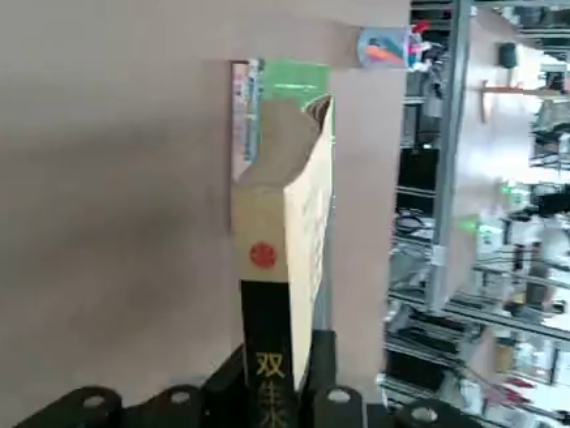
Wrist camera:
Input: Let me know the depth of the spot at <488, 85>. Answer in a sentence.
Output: The spot at <488, 85> sits about 213 centimetres away.
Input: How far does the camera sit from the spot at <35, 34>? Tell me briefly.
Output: 44 centimetres from the camera.
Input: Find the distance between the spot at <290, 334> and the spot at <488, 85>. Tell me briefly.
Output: About 229 centimetres, straight-line.
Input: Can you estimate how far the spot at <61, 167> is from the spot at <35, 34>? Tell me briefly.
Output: 12 centimetres
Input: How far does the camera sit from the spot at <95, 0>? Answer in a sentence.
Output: I'd estimate 48 centimetres.
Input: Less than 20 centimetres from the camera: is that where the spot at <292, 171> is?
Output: Yes.
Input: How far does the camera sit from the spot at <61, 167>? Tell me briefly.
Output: Roughly 48 centimetres.
